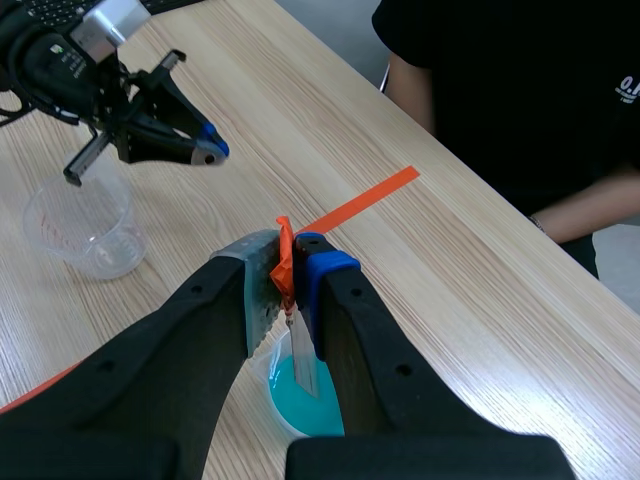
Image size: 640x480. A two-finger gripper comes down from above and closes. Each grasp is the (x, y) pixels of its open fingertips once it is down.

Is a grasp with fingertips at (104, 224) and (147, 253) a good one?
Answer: Yes

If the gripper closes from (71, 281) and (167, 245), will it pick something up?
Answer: No

